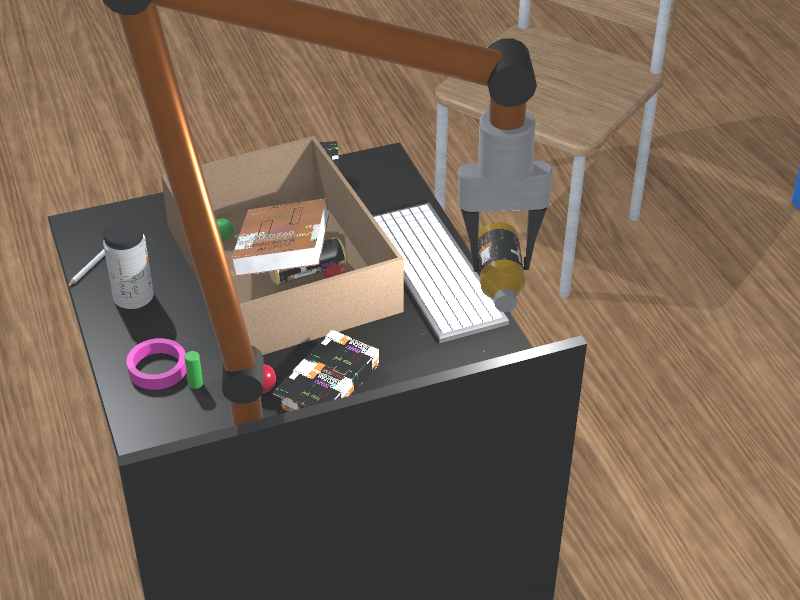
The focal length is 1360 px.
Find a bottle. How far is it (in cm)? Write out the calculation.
Location: (500, 265)
Edges: (479, 270), (522, 264)
Size in the image = sqrt((522 - 479)**2 + (270 - 264)**2) = 43 px
Actual size ~ 6.0 cm
Distance = focal length * actual size / size in the image = 1360 * 6.0 / 43 = 189.8 cm
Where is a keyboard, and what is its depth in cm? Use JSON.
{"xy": [439, 274], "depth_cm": 242.9}
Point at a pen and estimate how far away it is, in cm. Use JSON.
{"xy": [87, 267], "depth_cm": 245.1}
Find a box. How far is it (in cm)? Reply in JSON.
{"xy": [327, 373], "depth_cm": 221.1}
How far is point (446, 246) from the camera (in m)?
2.488
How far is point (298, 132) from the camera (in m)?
3.973
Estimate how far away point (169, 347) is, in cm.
228.4
